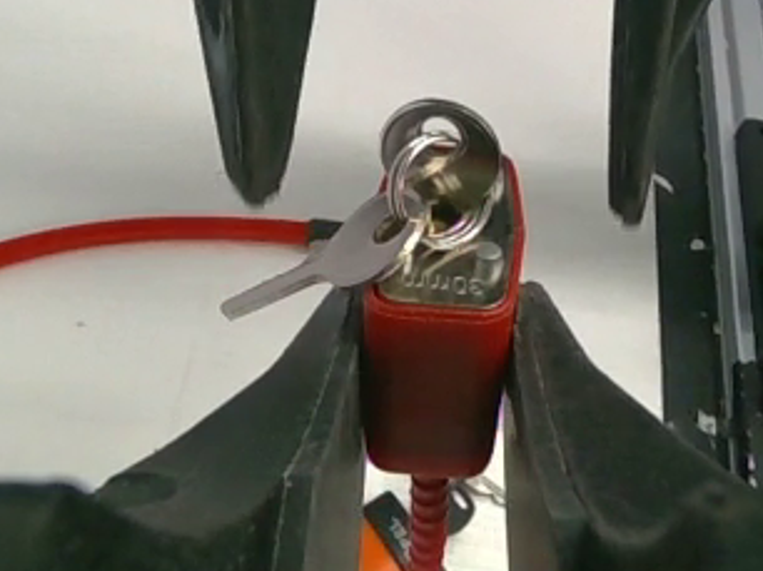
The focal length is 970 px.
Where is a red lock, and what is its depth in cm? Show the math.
Location: (440, 320)
Edges: (364, 309), (513, 320)
Span in pixels = sqrt((513 - 364)^2 + (320 - 309)^2) = 149 px
Actual span: about 1.7 cm
Depth = focal length * actual span / span in pixels = 970 * 1.7 / 149 = 11.1 cm
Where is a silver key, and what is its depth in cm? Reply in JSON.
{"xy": [372, 240], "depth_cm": 11.4}
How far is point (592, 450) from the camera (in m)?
0.08
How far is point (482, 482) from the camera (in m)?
0.46
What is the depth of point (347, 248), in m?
0.12
